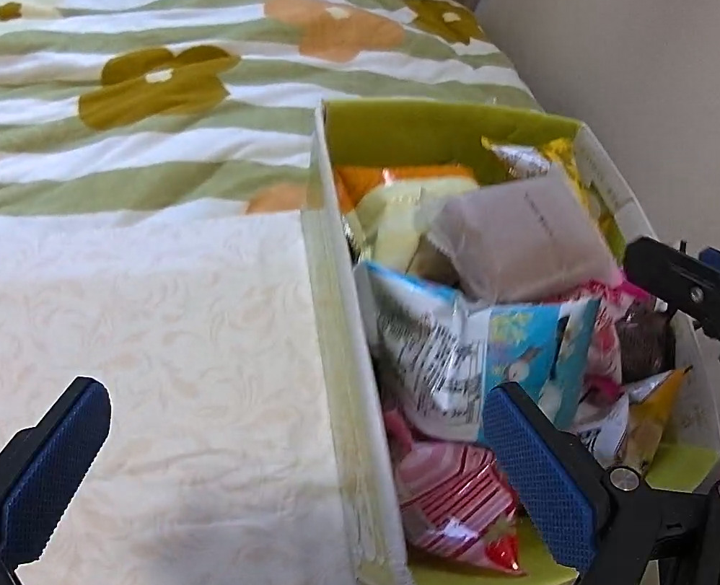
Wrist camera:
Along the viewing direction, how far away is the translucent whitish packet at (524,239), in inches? 9.7
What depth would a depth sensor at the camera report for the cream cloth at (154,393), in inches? 12.1
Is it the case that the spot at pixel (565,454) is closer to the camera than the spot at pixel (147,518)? Yes.
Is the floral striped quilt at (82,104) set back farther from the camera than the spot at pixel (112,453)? Yes.
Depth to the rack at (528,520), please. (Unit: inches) Not visible.
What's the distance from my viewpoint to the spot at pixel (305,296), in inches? 15.0
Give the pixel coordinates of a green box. (350,321)
